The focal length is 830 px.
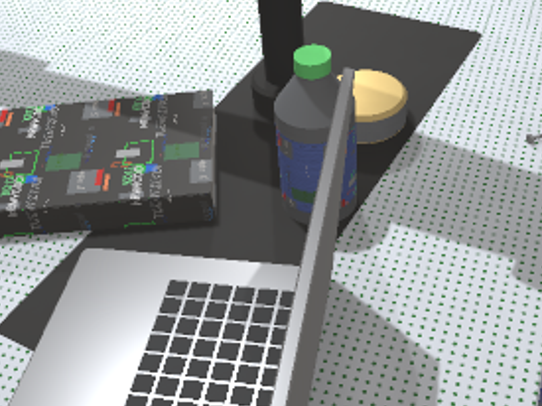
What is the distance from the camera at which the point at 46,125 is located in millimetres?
831

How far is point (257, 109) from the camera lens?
866mm

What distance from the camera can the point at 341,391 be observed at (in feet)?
2.006

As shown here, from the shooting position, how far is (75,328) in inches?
25.93

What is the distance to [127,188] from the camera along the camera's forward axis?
749 mm

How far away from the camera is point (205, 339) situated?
2.096 ft

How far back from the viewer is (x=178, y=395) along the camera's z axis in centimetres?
60.5
